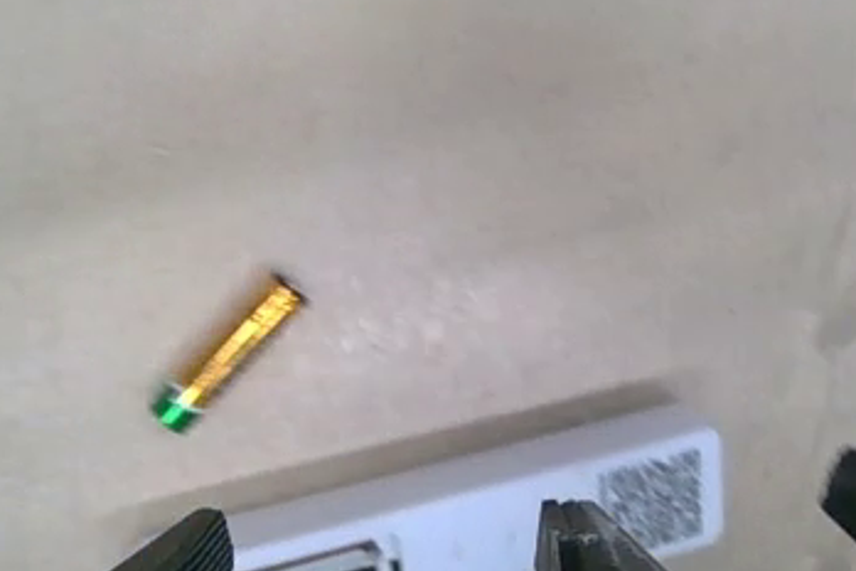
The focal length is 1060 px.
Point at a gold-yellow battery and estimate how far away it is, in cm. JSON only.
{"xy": [195, 385], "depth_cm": 23.8}
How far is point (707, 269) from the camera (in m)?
0.28
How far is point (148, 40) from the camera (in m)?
0.22
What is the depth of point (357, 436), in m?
0.26
